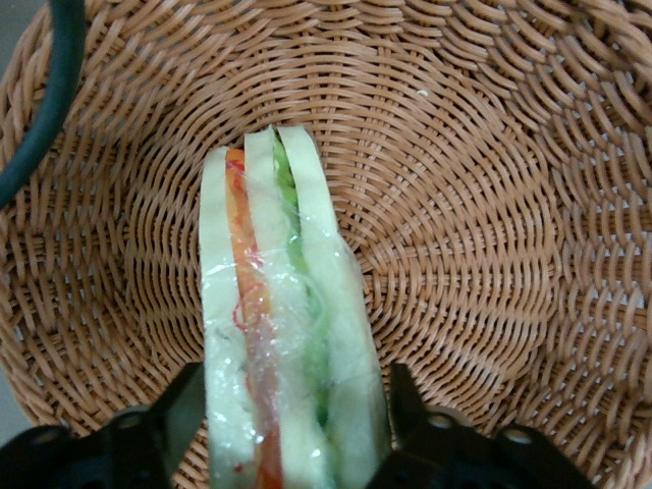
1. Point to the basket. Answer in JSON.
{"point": [459, 204]}
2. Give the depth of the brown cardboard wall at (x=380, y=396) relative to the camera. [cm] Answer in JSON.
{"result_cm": null}
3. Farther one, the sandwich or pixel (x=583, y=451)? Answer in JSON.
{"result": "pixel (x=583, y=451)"}
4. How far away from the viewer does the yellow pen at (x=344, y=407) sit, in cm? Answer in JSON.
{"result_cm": null}
